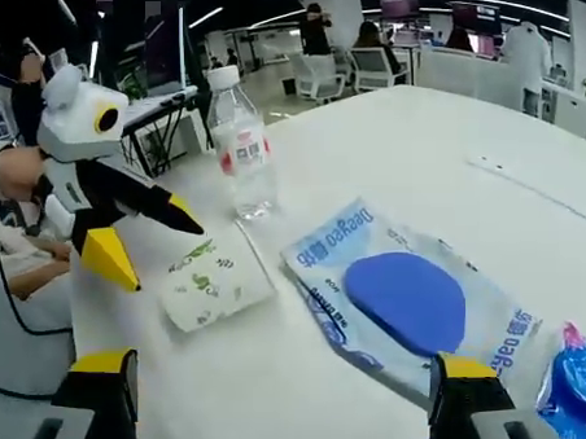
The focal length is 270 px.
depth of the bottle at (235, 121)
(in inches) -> Somewhere near 9.8 inches.
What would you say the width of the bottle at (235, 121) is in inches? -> Maybe 2.1 inches.
